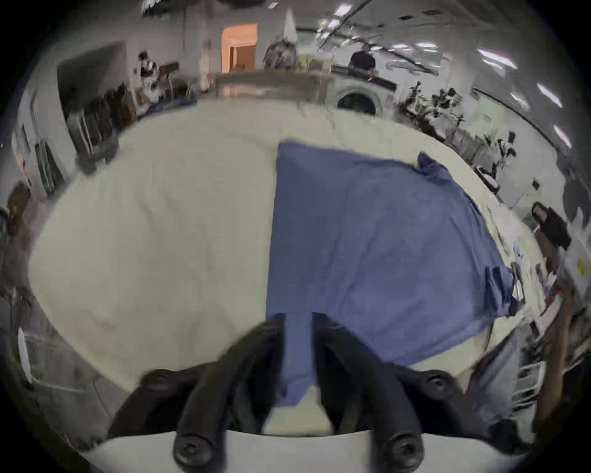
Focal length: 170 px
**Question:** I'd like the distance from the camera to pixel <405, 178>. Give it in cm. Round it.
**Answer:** Roughly 38 cm.

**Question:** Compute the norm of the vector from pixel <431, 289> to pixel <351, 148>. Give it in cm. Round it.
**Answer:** It's about 39 cm.

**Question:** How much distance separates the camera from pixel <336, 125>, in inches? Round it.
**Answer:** Pixel <336, 125> sits about 21 in away.

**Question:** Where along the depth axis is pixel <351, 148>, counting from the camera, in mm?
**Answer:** Roughly 424 mm from the viewpoint.

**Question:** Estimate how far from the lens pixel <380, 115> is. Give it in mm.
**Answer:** Its depth is about 1182 mm.

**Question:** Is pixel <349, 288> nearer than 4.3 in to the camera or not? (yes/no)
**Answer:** no

